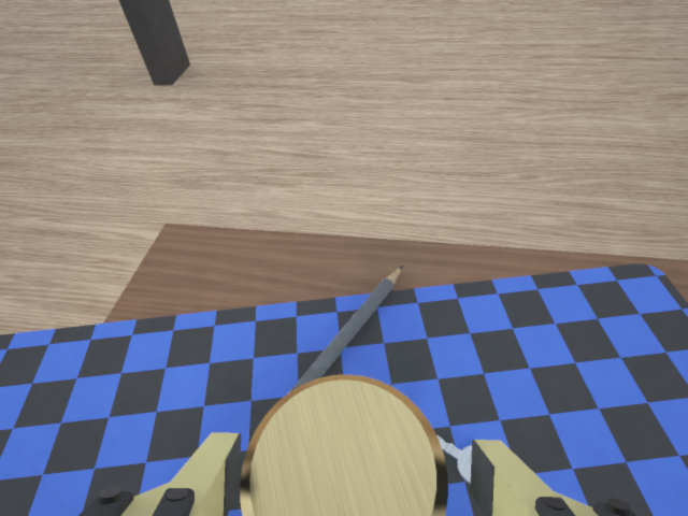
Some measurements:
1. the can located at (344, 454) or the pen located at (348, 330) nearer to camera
the can
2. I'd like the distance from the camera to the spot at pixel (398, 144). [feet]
roughly 5.7 ft
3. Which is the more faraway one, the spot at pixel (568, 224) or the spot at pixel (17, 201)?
the spot at pixel (17, 201)
